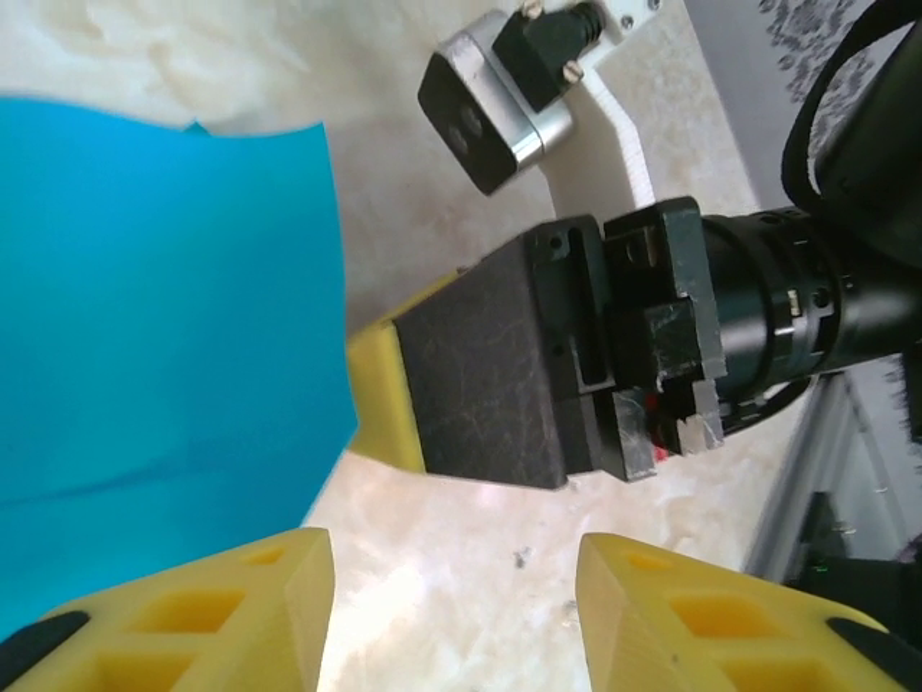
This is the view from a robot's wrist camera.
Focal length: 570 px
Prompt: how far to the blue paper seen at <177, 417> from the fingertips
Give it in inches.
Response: 3.9 inches

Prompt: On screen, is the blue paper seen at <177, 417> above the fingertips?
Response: yes

